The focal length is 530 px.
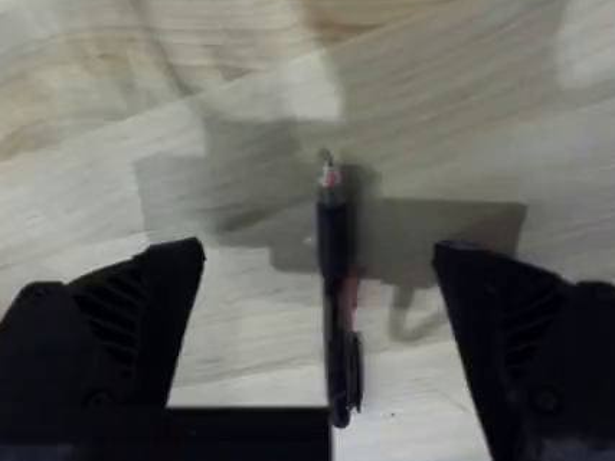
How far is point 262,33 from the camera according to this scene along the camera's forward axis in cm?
16.7

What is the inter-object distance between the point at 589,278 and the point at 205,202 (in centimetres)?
15.2

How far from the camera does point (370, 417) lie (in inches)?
10.51

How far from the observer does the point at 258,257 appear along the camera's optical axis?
8.60 inches

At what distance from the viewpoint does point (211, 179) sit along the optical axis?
0.200 meters

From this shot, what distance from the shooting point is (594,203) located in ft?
0.603

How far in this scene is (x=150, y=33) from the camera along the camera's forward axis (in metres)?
0.172

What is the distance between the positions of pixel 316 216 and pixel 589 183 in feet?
0.320

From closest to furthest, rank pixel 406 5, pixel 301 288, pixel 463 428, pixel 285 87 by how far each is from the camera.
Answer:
1. pixel 406 5
2. pixel 285 87
3. pixel 301 288
4. pixel 463 428

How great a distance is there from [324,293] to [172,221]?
0.069 m

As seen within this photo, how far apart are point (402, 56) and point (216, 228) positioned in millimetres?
98

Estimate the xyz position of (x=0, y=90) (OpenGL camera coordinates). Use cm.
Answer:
(-11.1, 5.1, -19.1)

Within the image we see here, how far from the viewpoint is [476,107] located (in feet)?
0.558

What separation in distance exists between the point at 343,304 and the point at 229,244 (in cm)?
5.3

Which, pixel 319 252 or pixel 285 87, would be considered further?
pixel 319 252

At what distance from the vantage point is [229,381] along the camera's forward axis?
267 mm

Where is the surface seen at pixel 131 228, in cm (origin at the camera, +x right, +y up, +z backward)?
(-7.2, 0.1, -21.9)

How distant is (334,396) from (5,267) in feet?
0.529

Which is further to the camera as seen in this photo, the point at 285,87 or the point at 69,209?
the point at 69,209

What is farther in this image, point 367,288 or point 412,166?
point 367,288

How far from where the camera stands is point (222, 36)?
0.553 feet

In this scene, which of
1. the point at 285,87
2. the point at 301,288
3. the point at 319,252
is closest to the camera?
the point at 285,87

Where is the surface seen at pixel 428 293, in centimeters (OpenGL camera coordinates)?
(5.0, -2.6, -21.7)
